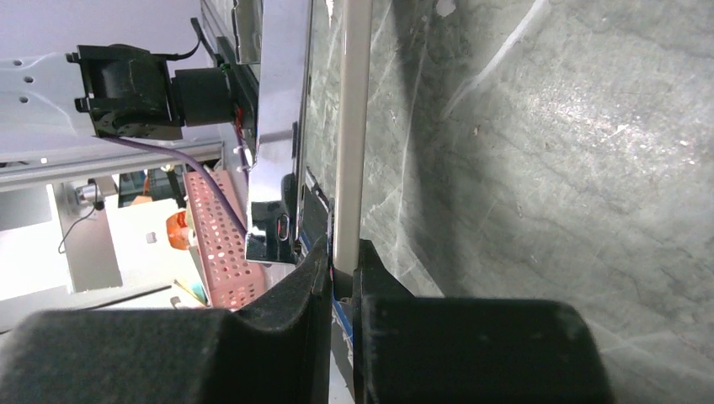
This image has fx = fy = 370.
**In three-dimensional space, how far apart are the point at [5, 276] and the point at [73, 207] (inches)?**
They're about 113.0 inches apart.

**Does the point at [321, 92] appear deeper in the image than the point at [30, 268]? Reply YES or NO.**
NO

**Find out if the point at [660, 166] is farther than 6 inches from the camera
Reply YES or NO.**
NO

